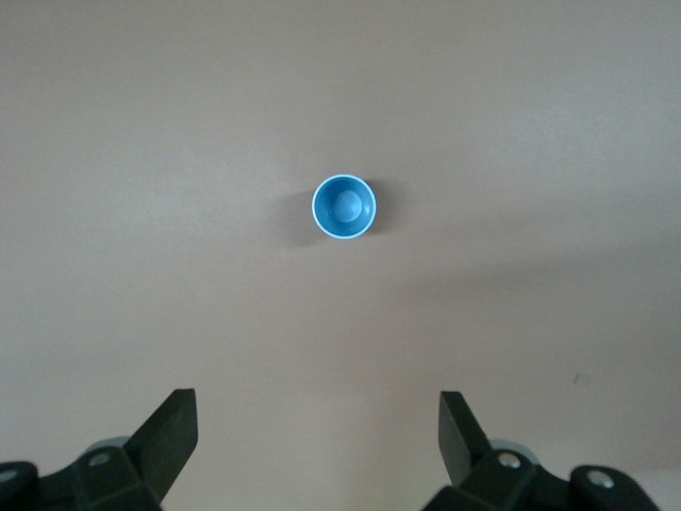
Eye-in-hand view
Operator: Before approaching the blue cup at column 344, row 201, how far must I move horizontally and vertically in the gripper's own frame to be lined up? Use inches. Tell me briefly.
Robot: Move the gripper 0.4in right and 4.2in up.
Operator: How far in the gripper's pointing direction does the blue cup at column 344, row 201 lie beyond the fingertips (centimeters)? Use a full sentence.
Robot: The approach-axis offset between the TCP and the blue cup at column 344, row 201 is 43.6cm.
